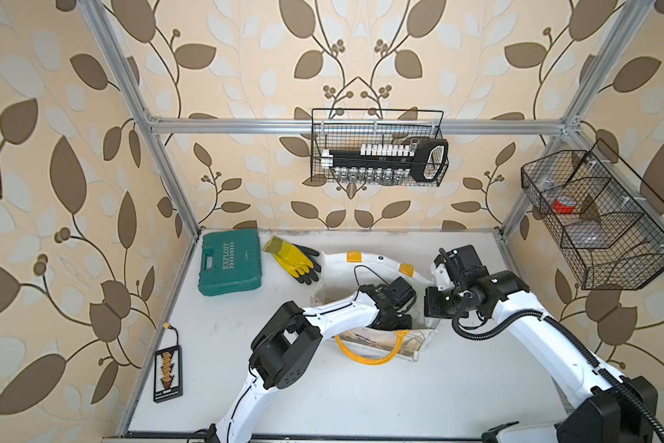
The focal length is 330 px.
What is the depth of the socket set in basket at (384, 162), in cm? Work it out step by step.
Real size ≈ 10.4 cm
Opposite edges: (384, 143), (384, 182)
Apparent size = 182 − 143 = 39 px
Distance from the camera = focal length × real size / apparent size = 330 × 10.4 / 39 = 88.0 cm
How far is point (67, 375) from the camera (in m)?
0.672
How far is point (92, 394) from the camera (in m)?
0.755
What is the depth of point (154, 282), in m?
1.013
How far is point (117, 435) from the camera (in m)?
0.837
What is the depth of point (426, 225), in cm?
124.2
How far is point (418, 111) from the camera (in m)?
0.916
